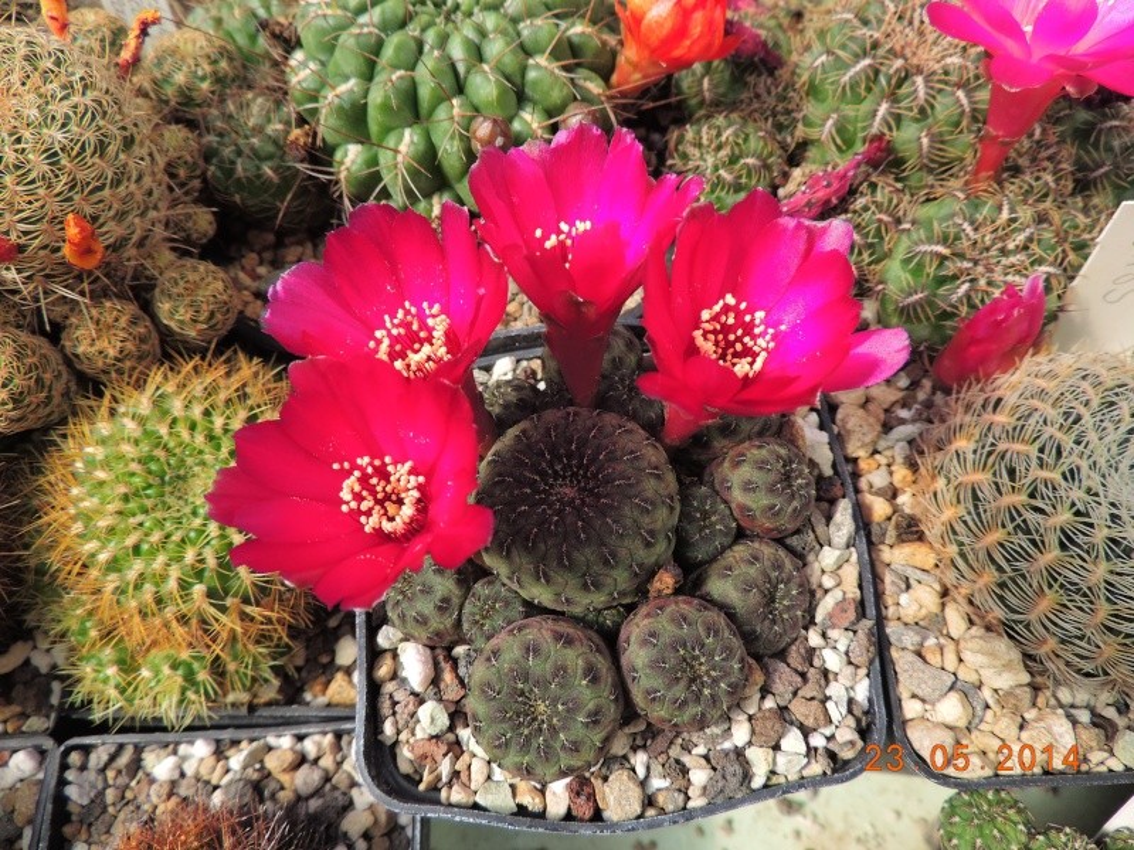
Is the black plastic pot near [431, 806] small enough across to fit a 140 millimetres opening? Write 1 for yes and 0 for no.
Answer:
1
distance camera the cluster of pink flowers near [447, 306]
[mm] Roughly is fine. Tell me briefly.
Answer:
120 millimetres, roughly.
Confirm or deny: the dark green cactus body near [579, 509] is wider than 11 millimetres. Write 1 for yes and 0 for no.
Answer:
1
